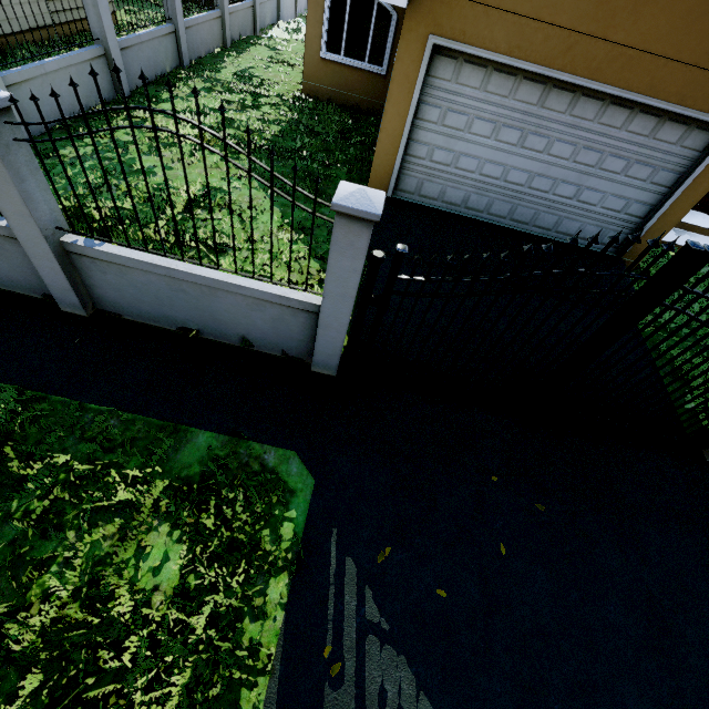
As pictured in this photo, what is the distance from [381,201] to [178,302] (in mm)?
2859

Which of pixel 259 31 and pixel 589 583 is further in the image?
pixel 259 31

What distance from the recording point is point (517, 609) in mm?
3553

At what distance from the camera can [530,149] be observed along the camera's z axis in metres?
6.42

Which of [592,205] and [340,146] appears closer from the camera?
[592,205]

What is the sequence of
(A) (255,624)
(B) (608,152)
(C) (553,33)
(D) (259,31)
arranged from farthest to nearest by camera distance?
(D) (259,31), (B) (608,152), (C) (553,33), (A) (255,624)

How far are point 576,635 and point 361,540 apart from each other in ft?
7.54

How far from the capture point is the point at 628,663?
11.3ft

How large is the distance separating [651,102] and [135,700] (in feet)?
31.5

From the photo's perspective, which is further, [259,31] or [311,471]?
[259,31]

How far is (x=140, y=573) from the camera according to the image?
3.17 meters

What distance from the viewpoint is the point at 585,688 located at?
327 centimetres

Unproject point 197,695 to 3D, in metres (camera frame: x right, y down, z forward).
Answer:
(-1.24, 2.70, 2.81)

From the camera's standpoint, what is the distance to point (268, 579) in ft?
10.9

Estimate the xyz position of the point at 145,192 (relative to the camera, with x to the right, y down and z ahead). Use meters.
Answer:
(-3.86, -3.00, 6.56)

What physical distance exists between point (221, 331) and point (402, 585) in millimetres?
3649

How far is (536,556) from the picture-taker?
389 cm

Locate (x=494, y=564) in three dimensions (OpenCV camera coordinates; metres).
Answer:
(1.49, 2.23, 3.77)

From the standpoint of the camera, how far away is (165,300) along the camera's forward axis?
14.6 feet

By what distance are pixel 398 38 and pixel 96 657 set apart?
13.8 metres

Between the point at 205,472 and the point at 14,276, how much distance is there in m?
3.64

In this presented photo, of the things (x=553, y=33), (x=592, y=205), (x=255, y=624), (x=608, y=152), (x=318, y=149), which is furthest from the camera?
(x=318, y=149)

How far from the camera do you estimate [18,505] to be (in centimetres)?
333
